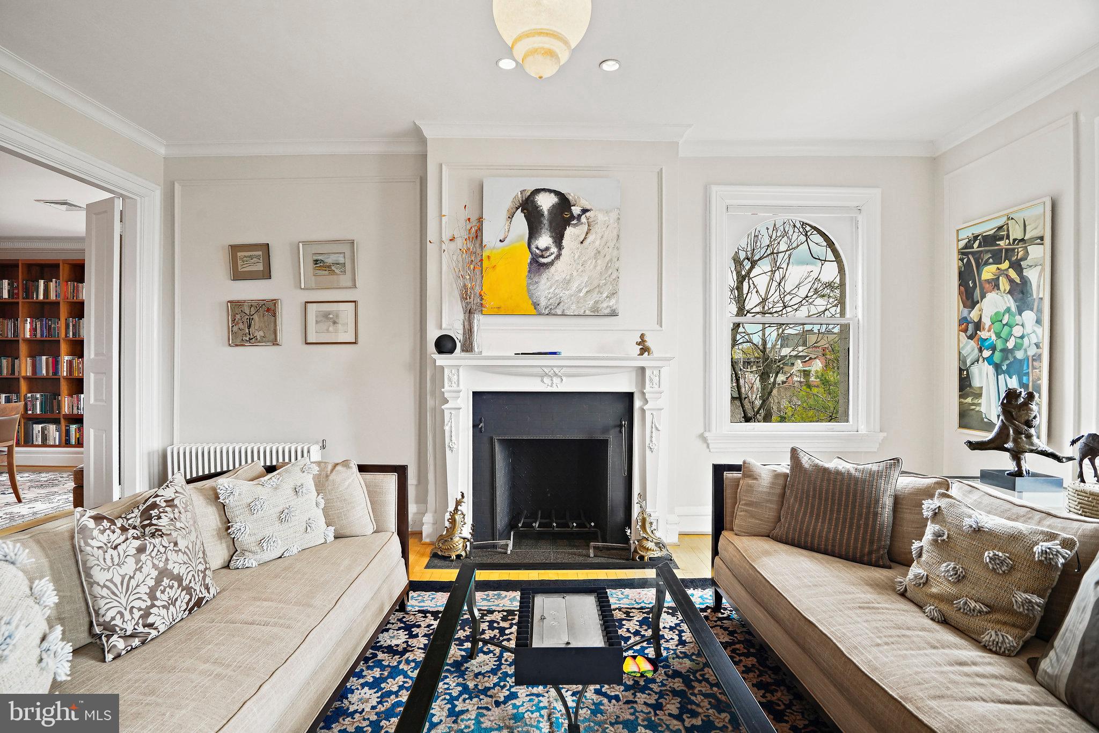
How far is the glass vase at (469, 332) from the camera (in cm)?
328.3
